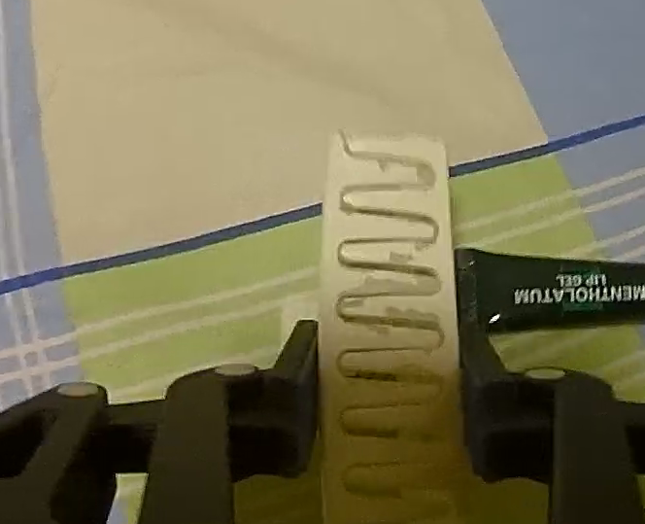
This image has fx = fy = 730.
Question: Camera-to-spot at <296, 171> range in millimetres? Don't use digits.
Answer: one hundred ninety-six millimetres

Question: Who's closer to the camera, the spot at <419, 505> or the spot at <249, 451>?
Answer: the spot at <249, 451>

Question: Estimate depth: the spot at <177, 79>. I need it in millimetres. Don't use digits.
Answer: two hundred millimetres

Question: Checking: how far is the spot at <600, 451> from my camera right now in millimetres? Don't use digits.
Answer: seventy-nine millimetres

